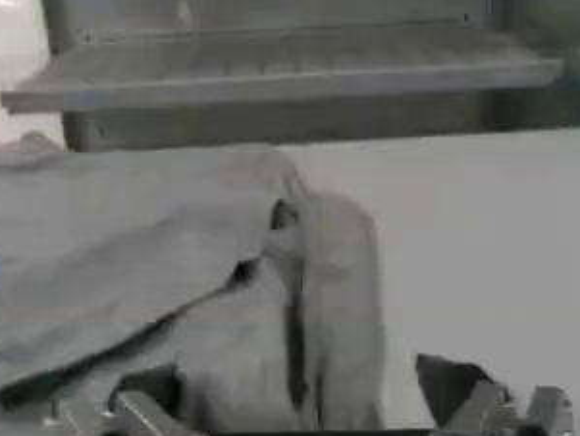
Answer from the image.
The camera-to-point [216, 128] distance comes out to 140.9 cm.
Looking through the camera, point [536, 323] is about 27.6 cm away.
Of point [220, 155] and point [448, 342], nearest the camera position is point [448, 342].
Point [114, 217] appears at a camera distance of 40.1 cm.
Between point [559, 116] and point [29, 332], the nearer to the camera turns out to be point [29, 332].
